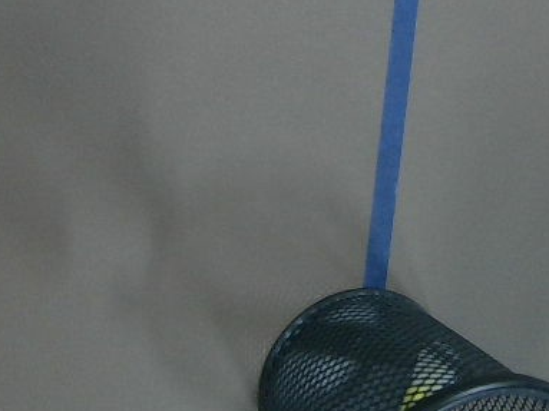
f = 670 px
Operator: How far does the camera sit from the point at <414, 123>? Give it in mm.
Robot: It's 260 mm away.
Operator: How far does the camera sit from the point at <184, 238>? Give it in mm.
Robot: It's 245 mm away.
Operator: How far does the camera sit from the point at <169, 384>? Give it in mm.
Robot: It's 253 mm away.
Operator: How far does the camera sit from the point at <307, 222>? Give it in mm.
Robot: It's 256 mm away.
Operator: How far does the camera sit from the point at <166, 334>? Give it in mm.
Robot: It's 249 mm away.
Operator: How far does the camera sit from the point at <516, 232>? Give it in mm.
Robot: It's 281 mm away.
